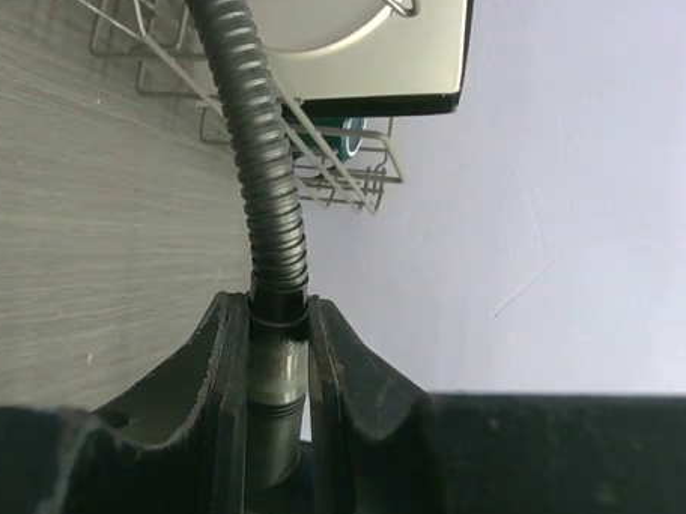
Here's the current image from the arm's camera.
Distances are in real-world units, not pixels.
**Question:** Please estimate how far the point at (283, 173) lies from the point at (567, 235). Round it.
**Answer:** Approximately 68 cm

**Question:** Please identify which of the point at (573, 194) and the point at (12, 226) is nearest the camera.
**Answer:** The point at (12, 226)

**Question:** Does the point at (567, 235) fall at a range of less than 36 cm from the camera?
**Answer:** No

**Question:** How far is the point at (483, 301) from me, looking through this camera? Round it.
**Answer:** Approximately 76 cm

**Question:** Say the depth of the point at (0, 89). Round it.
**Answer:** Approximately 32 cm

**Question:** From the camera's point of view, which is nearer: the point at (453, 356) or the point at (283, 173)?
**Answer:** The point at (283, 173)

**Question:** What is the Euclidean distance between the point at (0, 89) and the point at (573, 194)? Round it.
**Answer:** Approximately 63 cm

